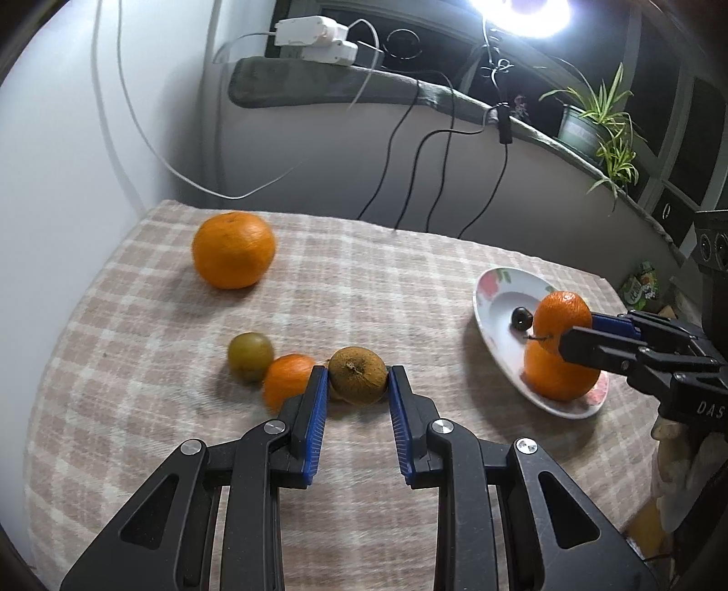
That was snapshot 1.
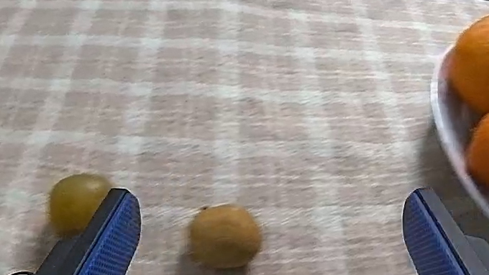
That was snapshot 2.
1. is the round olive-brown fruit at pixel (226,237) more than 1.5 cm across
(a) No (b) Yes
b
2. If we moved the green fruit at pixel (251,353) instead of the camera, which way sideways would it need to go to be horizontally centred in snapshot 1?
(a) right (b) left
a
